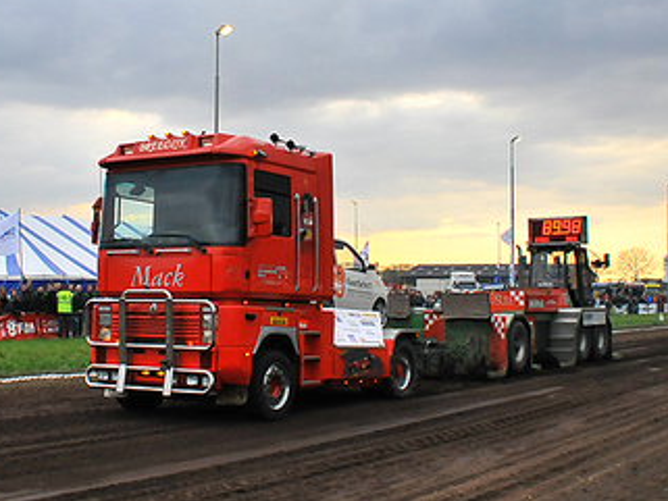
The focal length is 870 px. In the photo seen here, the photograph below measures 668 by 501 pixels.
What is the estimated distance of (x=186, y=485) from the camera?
7295 mm

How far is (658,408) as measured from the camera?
43.3 ft

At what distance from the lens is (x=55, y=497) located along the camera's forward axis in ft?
21.7

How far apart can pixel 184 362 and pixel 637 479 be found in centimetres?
499

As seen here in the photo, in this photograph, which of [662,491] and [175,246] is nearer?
[662,491]

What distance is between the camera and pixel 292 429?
10512 millimetres

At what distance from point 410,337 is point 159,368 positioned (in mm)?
5160

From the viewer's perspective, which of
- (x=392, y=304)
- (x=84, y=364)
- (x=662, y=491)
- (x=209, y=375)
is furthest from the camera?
(x=84, y=364)

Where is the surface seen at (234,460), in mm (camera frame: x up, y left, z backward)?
(-2031, 975, -8434)

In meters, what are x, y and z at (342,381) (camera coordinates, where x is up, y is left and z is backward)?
(-1.83, -0.10, -12.33)

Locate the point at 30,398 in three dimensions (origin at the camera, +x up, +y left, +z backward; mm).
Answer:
(-2203, 4510, -12597)

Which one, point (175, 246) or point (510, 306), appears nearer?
point (175, 246)

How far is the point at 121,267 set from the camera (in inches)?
424

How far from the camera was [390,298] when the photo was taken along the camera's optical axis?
552 inches

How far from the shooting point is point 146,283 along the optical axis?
34.6ft

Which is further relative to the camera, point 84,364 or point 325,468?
point 84,364

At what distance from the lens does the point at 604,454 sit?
950 cm

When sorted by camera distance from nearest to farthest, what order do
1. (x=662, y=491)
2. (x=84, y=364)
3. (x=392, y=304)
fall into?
(x=662, y=491)
(x=392, y=304)
(x=84, y=364)

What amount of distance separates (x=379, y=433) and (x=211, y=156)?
384 centimetres

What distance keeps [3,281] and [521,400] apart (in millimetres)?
23408

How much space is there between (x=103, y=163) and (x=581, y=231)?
13.8 meters

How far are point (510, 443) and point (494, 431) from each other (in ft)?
2.79

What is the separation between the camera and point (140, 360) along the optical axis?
416 inches
